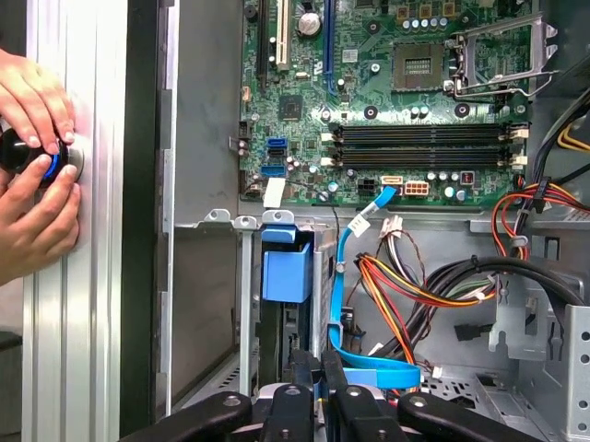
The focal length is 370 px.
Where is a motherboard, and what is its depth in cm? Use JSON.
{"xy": [355, 108], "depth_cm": 32.5}
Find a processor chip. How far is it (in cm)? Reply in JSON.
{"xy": [418, 63], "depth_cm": 31.2}
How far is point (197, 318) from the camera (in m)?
0.277
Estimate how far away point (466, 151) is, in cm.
30.0
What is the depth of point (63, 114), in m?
0.386
